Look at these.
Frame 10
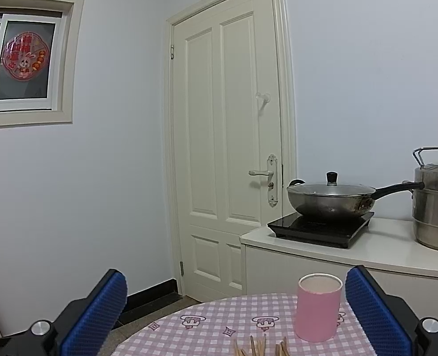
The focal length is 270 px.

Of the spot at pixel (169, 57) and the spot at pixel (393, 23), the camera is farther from the spot at pixel (169, 57).
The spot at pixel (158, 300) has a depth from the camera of 183 cm.
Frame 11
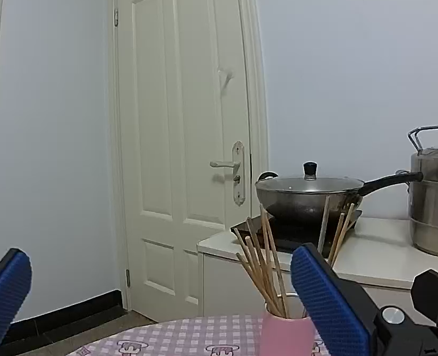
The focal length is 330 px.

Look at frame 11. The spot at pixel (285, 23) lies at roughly 113 cm from the camera.
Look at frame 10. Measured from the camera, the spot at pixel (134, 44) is 168 cm away.
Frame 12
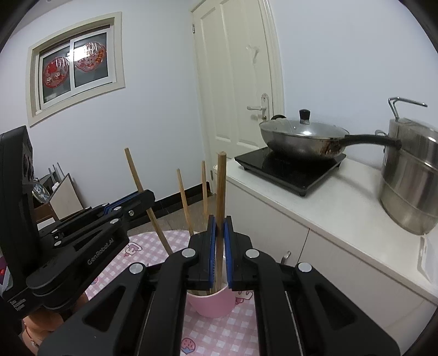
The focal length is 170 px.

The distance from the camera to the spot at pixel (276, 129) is 48 cm.
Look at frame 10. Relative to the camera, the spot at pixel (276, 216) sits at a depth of 134 cm.
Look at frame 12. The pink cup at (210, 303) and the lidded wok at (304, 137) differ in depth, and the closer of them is the pink cup.
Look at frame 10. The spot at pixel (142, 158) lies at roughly 178 cm from the camera.
